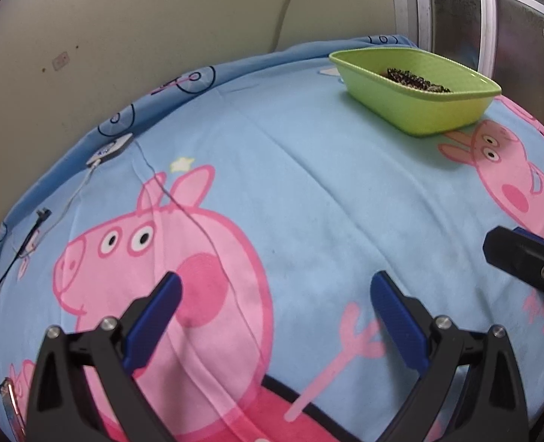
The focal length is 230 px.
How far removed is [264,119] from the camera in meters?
0.244

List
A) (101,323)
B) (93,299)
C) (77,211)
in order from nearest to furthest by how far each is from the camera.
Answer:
(101,323)
(93,299)
(77,211)

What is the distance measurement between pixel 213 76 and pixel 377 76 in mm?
279

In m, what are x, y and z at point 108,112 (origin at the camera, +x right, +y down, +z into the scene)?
(-0.292, -0.189, 0.303)

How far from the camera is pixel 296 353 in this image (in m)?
0.099

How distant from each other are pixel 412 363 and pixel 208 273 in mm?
120

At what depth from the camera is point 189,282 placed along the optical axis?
0.136m

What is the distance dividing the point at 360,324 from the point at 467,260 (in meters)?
0.079

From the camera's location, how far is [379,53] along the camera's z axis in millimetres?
234

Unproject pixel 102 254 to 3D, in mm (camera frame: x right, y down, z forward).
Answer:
(-154, 32, 168)

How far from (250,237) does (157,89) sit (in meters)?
0.338

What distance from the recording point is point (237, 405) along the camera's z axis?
0.086 m

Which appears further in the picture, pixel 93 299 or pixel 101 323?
pixel 93 299

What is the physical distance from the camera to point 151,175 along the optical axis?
0.225 m

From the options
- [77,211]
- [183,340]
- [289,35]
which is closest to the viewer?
[183,340]

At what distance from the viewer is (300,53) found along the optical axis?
34.0 centimetres

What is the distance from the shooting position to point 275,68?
1.104 feet

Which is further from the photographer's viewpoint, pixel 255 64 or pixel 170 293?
pixel 255 64

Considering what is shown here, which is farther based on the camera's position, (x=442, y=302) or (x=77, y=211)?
(x=77, y=211)

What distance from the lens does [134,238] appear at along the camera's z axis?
0.560 ft

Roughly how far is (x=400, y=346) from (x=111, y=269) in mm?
202

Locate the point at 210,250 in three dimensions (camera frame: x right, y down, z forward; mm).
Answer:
(-40, 19, 148)

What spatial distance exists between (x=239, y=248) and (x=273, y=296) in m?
0.040
